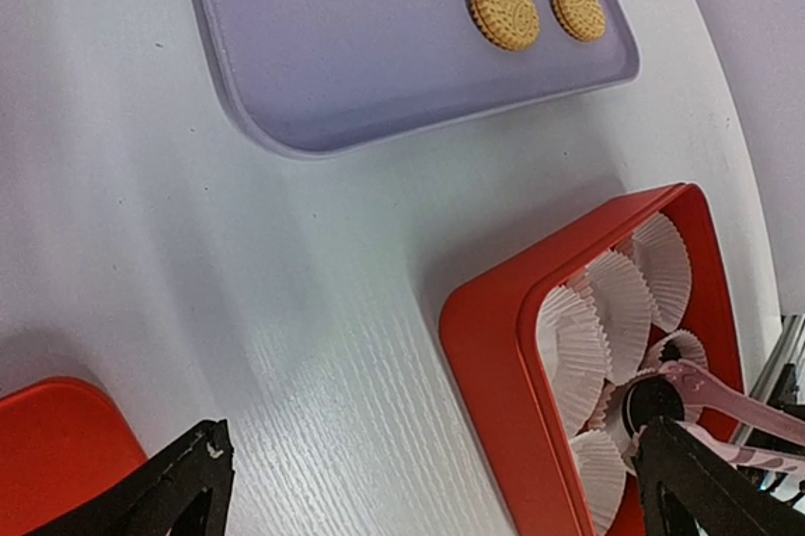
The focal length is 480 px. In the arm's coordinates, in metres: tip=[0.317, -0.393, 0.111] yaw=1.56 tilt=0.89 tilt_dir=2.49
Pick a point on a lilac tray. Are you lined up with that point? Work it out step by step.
Lilac tray: at (323, 49)
Going straight down, the gripper lands at: (284, 392)
Offset right in the image ≈ 0.005 m
Offset up in the image ≈ 0.147 m
Image right, in the arm's axes = (cos(yaw), sin(yaw)) = (cos(1.56), sin(1.56)) = (0.011, 1.000)
Image up, in the arm's axes = (-sin(yaw), cos(yaw)) = (-1.000, 0.011)
Move = offset right × image right + offset up × image up = 0.005 × (0.011, 1.000) + 0.147 × (-1.000, 0.011) = (-0.147, 0.007) m
Goal = tip + move = (0.317, -0.393) + (-0.147, 0.007) = (0.170, -0.386) m
Distance to move = √((-0.147)² + 0.007²) = 0.147 m
Lined up (within 0.02 m)? 0.147 ≥ 0.02, so no
